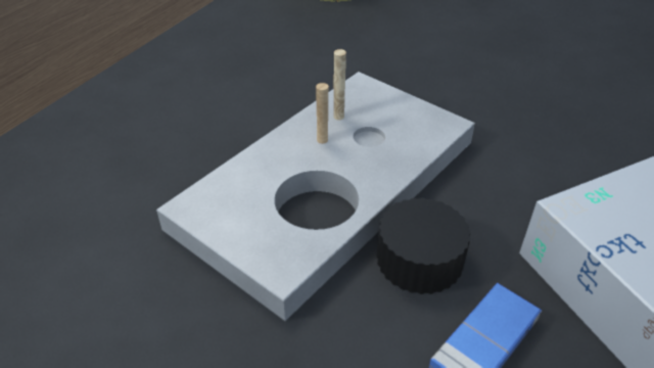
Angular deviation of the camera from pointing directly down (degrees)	47°
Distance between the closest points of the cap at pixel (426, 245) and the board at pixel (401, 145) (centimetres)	0.5 cm
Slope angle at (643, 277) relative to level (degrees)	0°
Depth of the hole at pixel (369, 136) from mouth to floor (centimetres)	0.3 cm
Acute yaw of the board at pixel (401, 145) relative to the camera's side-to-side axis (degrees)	50°
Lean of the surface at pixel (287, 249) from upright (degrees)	90°
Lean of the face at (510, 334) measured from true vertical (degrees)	90°
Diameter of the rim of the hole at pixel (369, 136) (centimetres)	1.9 cm
